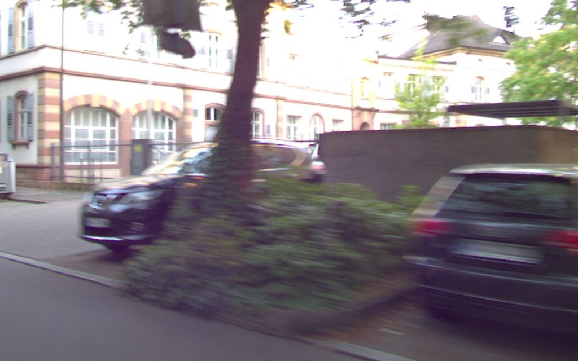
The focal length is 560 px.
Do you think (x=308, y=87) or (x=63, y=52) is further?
(x=308, y=87)

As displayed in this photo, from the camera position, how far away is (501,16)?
986 cm

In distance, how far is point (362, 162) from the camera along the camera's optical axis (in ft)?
40.0

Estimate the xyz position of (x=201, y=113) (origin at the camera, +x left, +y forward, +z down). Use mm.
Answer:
(4230, 26828, -3164)

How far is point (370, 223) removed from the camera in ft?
20.7

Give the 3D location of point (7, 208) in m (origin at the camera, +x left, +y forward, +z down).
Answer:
(8.01, 15.70, 0.79)

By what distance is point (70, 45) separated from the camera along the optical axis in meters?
21.3

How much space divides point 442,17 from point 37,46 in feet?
54.0

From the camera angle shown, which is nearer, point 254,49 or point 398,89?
point 254,49

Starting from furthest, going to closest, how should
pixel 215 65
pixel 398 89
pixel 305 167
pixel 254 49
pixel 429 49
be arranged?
1. pixel 429 49
2. pixel 398 89
3. pixel 215 65
4. pixel 305 167
5. pixel 254 49

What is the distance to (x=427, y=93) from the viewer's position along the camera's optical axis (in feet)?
140

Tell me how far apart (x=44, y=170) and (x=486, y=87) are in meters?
35.0

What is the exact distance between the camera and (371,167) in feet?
39.6

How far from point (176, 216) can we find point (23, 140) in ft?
59.5

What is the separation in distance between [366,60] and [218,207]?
33.6 metres

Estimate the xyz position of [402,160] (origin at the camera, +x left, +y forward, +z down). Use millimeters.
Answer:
(-2304, 11630, -411)

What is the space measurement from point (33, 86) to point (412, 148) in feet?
52.4

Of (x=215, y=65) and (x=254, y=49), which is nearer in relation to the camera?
(x=254, y=49)

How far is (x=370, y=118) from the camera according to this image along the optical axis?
129 feet

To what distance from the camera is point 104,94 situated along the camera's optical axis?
74.2 ft

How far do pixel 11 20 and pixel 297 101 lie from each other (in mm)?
16580

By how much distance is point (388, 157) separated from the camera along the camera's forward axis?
11.8 m

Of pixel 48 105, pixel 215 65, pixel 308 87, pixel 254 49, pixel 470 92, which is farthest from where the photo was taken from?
pixel 470 92
